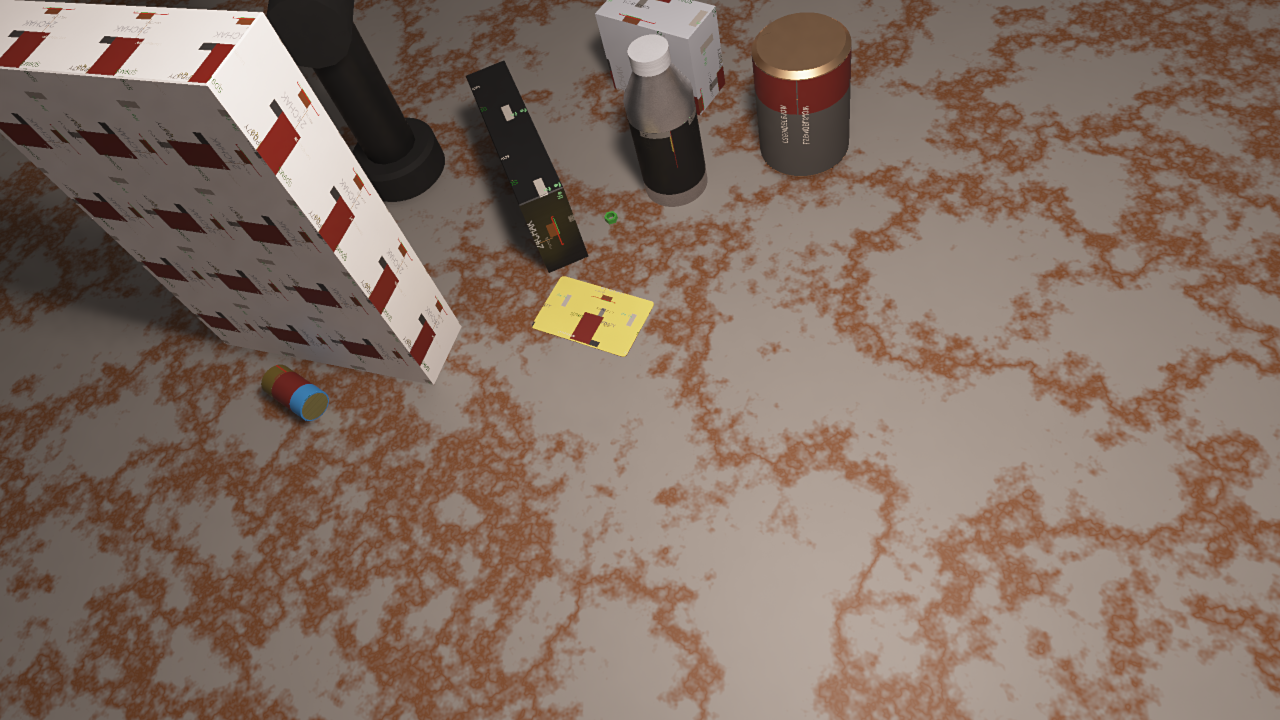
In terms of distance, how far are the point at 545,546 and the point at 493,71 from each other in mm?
404

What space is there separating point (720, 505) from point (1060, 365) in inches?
9.90

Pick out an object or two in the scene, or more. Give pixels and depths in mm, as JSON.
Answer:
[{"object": "bottle", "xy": [664, 124], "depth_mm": 659}, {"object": "box", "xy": [220, 179], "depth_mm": 510}]

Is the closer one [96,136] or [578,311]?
[96,136]

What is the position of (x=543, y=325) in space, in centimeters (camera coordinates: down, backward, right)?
(-2.7, -69.4, -7.7)

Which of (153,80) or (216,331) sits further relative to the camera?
(216,331)

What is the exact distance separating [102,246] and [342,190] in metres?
0.449

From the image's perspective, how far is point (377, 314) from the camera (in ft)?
1.980

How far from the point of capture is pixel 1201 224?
634mm

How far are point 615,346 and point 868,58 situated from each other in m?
0.364

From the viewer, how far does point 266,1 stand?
1019 millimetres

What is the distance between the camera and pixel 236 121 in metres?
0.456

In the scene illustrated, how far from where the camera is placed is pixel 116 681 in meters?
0.600

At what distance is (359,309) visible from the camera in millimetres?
605

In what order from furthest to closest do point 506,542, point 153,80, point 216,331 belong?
point 216,331 > point 506,542 > point 153,80

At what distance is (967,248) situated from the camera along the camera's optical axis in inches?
26.00

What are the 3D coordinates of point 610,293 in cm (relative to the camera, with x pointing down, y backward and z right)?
(-5.3, -69.9, -2.4)

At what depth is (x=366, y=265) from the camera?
1.898 feet
